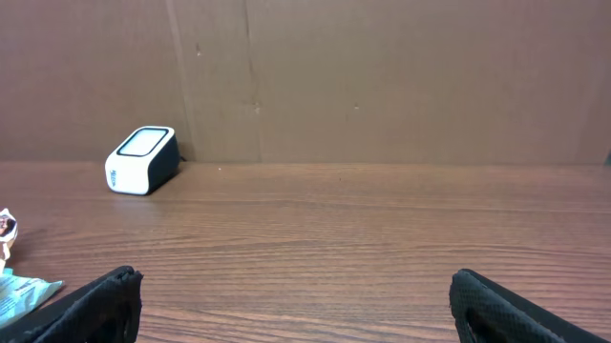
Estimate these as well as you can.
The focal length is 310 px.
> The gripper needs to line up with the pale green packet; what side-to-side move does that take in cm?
Left by 28.5 centimetres
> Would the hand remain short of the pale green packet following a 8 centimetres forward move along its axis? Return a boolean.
True
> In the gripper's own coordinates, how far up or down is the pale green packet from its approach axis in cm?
Down by 17.4 centimetres
